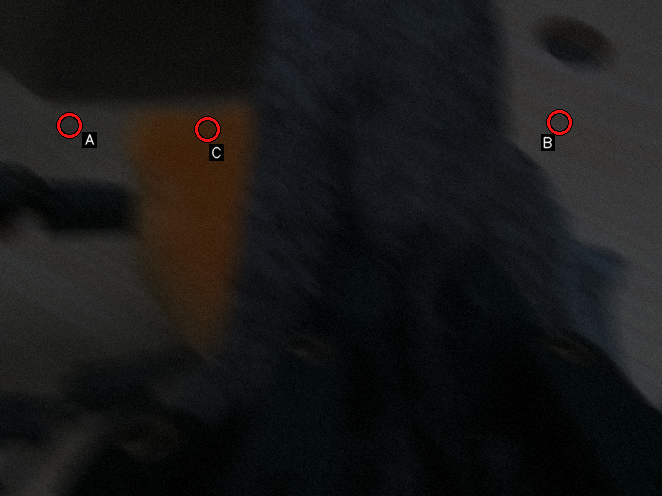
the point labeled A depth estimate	28.3 centimetres
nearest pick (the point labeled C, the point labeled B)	the point labeled C
